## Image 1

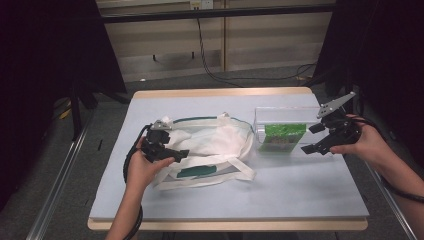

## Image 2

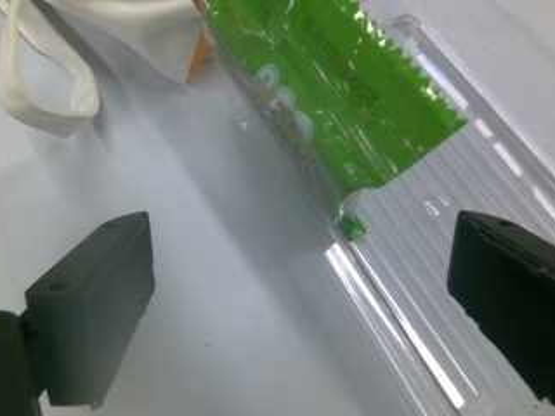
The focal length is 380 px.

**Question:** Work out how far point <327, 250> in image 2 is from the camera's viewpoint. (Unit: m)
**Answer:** 0.220 meters.

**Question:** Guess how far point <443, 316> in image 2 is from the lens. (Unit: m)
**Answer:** 0.206 meters.

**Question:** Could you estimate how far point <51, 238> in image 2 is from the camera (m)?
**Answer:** 0.229 meters.

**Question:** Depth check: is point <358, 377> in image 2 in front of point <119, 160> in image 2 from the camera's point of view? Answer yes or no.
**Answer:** Yes.

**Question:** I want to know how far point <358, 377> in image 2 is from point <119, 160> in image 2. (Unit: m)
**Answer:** 0.195 meters.

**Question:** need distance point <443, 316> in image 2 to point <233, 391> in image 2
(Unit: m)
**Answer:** 0.120 meters.

